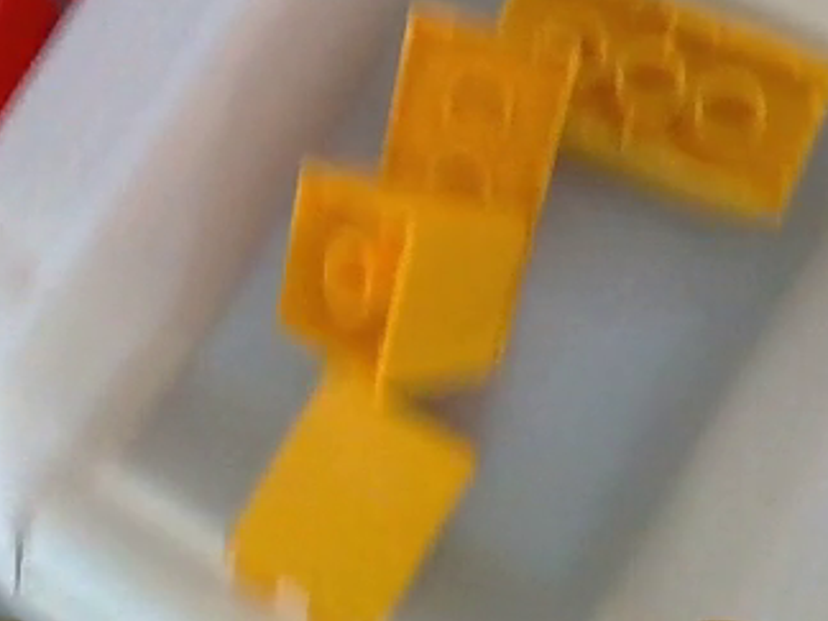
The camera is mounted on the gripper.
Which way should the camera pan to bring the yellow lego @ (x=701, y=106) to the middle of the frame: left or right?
right

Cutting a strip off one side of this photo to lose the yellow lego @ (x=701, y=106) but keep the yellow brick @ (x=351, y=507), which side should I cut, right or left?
right

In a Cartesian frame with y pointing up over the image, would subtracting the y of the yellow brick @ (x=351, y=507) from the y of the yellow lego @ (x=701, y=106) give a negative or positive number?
positive

